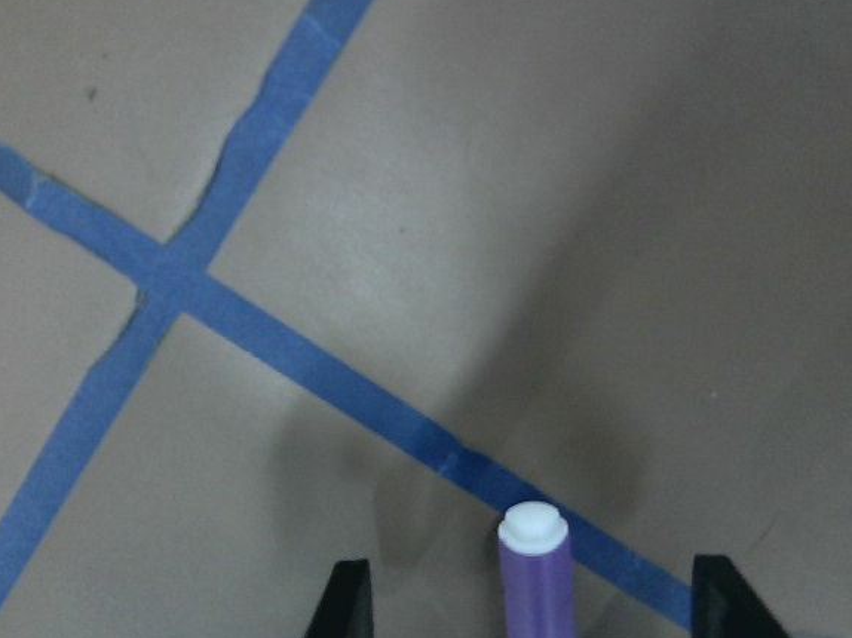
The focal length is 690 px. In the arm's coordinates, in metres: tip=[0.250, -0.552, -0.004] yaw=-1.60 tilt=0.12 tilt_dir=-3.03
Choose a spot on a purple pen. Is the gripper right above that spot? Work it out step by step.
Purple pen: at (533, 530)
Where the gripper would land: (529, 586)
Offset right in the image ≈ 0.000 m
Offset up in the image ≈ 0.019 m
Image right, in the arm's axes = (cos(yaw), sin(yaw)) = (cos(-1.60), sin(-1.60)) = (-0.029, -1.000)
Image up, in the arm's axes = (-sin(yaw), cos(yaw)) = (1.000, -0.029)
Move = offset right × image right + offset up × image up = 0.000 × (-0.029, -1.000) + 0.019 × (1.000, -0.029) = (0.019, -0.001) m
Target = tip + move = (0.250, -0.552) + (0.019, -0.001) = (0.269, -0.553) m
Distance to move = √(0.019² + (-0.001)²) = 0.019 m
Lined up (within 0.02 m)? 0.019 < 0.02, so yes
